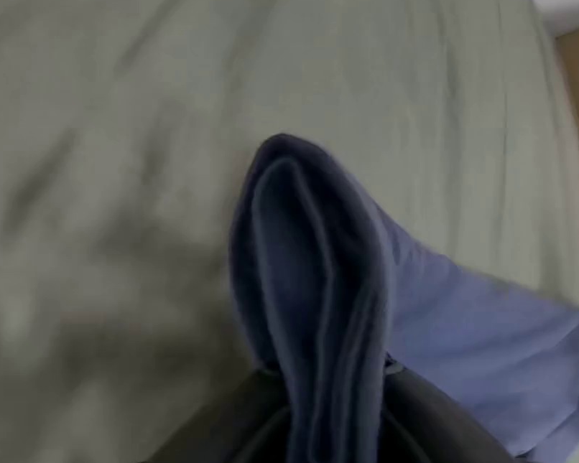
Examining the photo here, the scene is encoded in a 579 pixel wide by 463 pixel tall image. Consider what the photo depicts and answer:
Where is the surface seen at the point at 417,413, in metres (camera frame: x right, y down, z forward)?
(0.024, 0.037, 0.074)

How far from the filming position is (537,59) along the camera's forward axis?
1.985 feet

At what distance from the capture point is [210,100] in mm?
122

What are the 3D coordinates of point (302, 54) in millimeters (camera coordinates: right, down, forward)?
(5, -71, 154)

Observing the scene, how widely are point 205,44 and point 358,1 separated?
0.11m

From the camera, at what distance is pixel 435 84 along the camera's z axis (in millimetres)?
234

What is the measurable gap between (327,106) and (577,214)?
22.37 inches

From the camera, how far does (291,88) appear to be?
5.78 inches

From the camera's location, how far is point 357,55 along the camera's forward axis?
0.18 m

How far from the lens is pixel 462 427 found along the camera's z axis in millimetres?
68

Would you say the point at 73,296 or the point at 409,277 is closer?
the point at 73,296

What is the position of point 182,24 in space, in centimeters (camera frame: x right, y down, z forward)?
(-3.6, -6.5, 11.7)

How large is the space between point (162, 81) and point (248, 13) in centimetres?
5.0

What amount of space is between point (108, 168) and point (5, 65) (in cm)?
3.8

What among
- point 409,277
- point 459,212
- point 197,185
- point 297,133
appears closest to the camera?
point 197,185

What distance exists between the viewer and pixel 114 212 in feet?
0.32

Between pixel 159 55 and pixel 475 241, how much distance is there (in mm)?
204

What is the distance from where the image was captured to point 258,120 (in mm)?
134

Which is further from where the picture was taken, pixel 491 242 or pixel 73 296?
pixel 491 242

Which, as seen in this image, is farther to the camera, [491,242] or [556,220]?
[556,220]

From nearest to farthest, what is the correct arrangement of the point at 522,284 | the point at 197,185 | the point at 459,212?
1. the point at 197,185
2. the point at 459,212
3. the point at 522,284

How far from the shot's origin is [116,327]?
0.312 ft
